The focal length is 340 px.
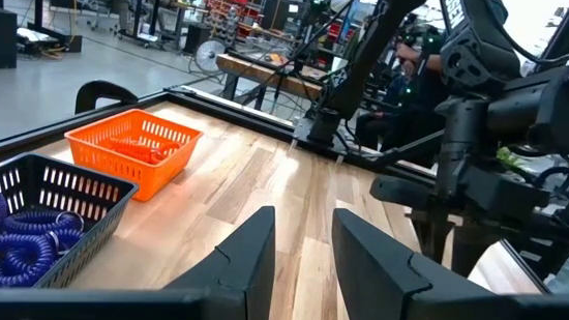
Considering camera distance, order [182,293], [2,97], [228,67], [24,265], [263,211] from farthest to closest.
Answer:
[2,97] > [228,67] > [24,265] > [263,211] > [182,293]

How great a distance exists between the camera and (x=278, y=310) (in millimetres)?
298

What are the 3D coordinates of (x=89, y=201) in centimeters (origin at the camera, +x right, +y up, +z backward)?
(-19.4, -4.1, -32.7)

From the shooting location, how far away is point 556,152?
29.6cm

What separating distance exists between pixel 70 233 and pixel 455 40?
442 mm

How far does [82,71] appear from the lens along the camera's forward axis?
127.06 inches

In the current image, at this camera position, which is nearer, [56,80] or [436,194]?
[436,194]

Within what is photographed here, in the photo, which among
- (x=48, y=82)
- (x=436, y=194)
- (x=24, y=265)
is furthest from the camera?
(x=48, y=82)

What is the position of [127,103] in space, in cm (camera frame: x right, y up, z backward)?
(-29.7, 10.8, -63.1)

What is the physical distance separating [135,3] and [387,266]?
14.747 ft

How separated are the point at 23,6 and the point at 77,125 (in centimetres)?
413.4

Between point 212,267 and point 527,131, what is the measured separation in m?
0.348

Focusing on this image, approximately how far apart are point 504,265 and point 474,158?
0.927ft

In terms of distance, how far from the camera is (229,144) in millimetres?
645

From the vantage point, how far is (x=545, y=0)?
272.9cm

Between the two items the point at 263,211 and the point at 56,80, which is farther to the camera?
the point at 56,80

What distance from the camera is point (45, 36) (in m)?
3.265

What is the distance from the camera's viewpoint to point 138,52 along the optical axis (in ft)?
14.305

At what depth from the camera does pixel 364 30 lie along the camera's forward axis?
0.643 m

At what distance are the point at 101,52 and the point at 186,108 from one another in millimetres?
4030

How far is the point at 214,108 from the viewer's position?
77.8cm

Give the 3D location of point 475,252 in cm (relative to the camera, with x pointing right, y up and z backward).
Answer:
(20.7, -10.0, -36.2)
